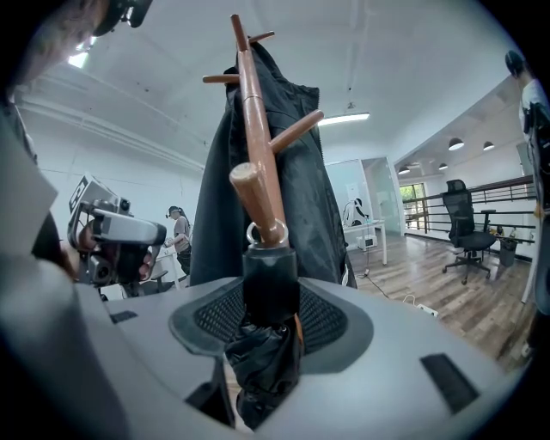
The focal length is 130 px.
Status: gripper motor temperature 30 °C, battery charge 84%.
what depth is the black jacket at (x=320, y=198) at
Answer: Roughly 0.5 ft from the viewpoint.
farther from camera: the surface at (x=232, y=251) or the surface at (x=388, y=247)?
Answer: Looks like the surface at (x=388, y=247).
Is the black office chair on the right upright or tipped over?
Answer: Upright
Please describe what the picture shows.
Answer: The picture shows a fisheye view of a bright indoor workspace, with a dark garment hanging on a brown wooden stand with pegs in front of the camera, people at the sides and in the background, and an office chair on a plank floor.
Does the surface at (x=383, y=206) lie beyond 20 ft of the camera?
Answer: no
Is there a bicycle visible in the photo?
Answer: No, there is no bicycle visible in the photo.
nearer the camera? the surface at (x=281, y=324) or the coat stand at (x=253, y=113)
Answer: The surface at (x=281, y=324) is nearer the lens.
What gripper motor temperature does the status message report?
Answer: The status message reports a gripper motor temperature of 30 °C.
